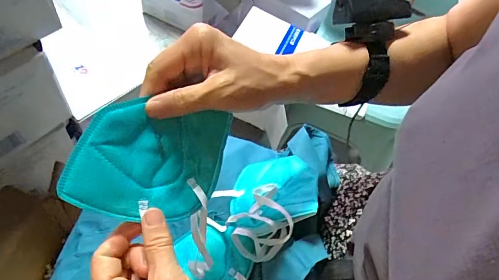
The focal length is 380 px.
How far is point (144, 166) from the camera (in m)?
0.298
